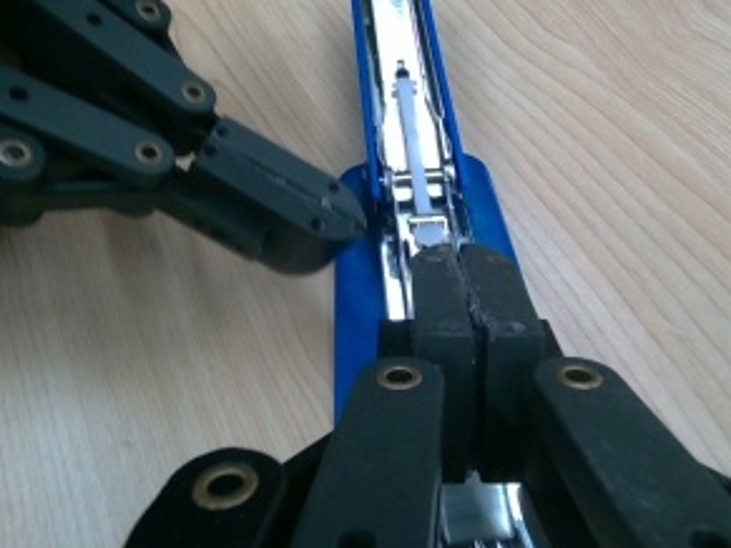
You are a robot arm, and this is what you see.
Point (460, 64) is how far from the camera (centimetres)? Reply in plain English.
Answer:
Roughly 20.6 centimeters from the viewpoint.
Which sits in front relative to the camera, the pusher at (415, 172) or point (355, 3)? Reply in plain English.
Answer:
Should be the pusher at (415, 172).
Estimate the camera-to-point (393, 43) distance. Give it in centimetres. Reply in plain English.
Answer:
Maybe 16.4 centimeters.
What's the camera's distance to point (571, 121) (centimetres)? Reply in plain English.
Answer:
I'd estimate 18.8 centimeters.
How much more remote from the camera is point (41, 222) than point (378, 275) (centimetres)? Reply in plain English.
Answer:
Depth difference is 4.4 centimeters.
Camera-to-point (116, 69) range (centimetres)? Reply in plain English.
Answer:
I'd say 11.8 centimeters.
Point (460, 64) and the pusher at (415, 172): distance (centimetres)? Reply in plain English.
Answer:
Around 9.5 centimeters, point to point.
